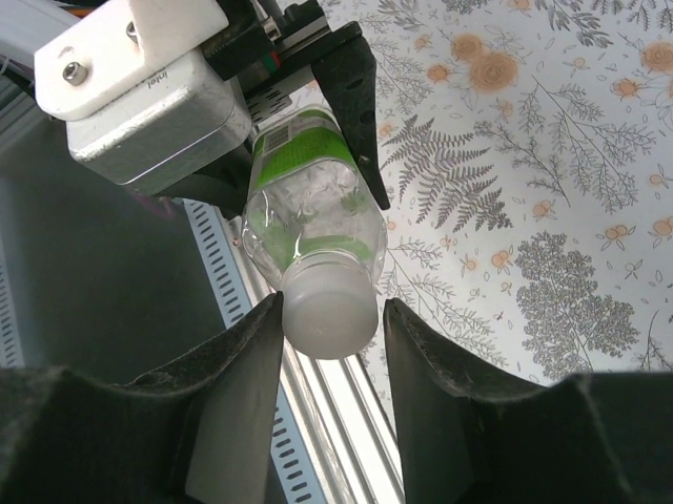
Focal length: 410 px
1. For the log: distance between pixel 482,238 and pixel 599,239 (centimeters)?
roughly 9.8cm
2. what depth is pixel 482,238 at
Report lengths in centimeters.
roughly 39.5cm
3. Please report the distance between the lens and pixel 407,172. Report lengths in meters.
roughly 0.434m
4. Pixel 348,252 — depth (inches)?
roughly 6.1in
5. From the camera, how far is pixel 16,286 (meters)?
roughly 0.628m
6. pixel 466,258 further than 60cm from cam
no
